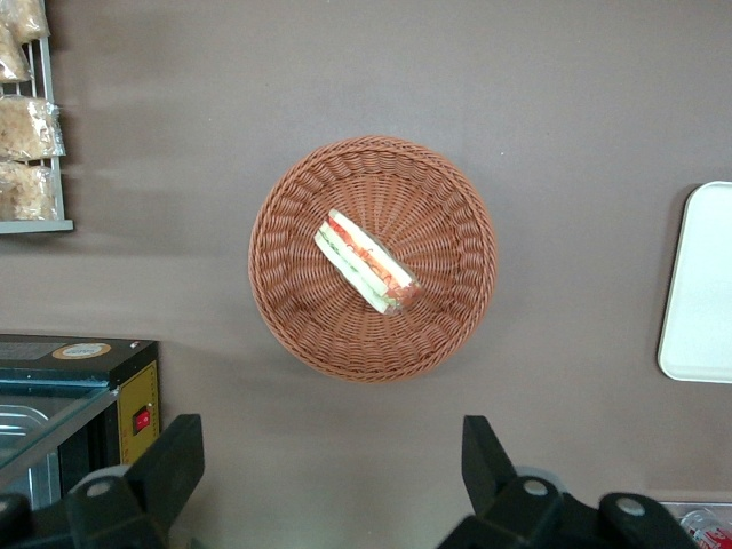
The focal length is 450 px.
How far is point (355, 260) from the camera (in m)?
0.485
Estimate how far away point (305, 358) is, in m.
0.541
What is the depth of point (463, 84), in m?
0.542
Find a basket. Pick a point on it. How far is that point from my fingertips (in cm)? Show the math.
Where the fingertips would meet: pixel (336, 422), depth ~ 16.3 cm
Basket: pixel (400, 191), depth ~ 54.9 cm
Ahead = object depth - fingertip depth = 54.9 - 16.3 = 38.6 cm
Right of the fingertips ~ 5.1 cm
Down from the fingertips ~ -16.2 cm
Straight-line distance = sqrt(ahead**2 + right**2 + down**2) = sqrt(38.6**2 + 5.1**2 + (-16.2)**2) = 42.2 cm
